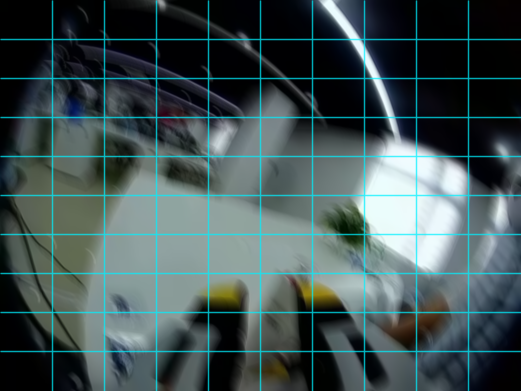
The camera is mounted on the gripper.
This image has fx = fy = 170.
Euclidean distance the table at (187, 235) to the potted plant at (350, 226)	3 feet
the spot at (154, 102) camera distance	14 feet
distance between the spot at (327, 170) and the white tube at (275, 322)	10 feet
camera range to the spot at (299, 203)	10 feet
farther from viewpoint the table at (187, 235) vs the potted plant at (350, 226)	the potted plant
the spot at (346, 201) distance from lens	8 feet
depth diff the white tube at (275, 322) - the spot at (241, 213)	-3 feet
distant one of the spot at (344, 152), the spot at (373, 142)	the spot at (344, 152)
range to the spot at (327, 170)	9 feet
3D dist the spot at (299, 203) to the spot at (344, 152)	4 feet
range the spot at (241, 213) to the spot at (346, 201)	7 feet
